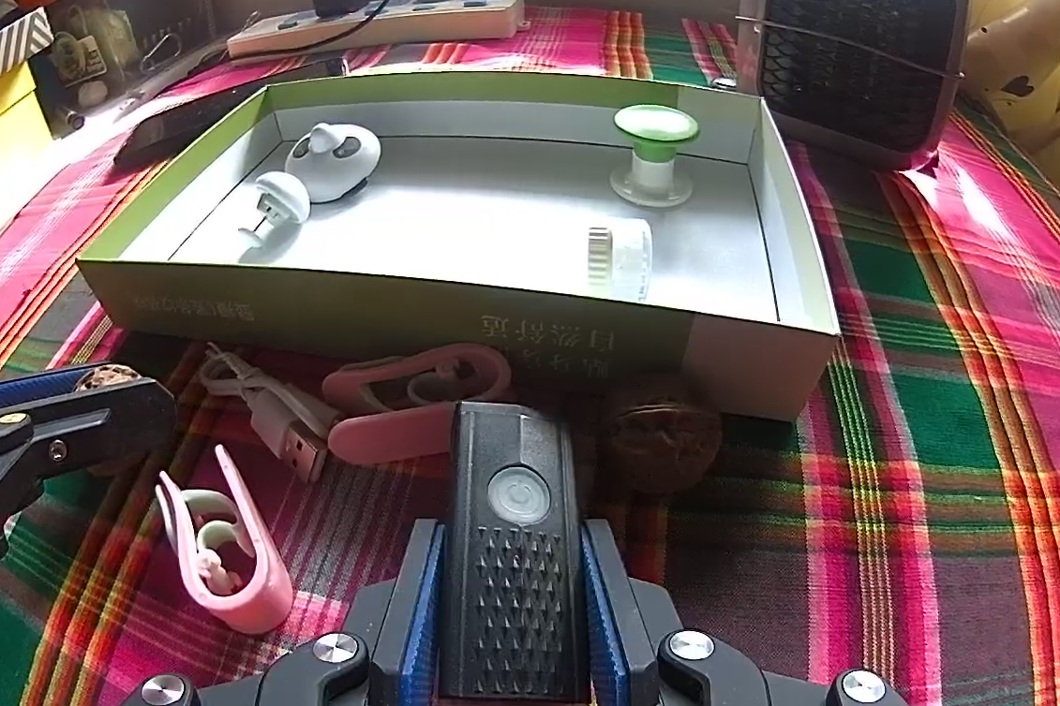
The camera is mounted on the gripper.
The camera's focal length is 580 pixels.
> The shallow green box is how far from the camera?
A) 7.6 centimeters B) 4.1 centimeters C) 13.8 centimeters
C
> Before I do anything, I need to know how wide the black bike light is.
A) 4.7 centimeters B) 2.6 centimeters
B
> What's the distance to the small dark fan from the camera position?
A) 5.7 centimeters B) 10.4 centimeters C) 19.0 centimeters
C
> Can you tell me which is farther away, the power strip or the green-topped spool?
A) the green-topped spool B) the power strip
B
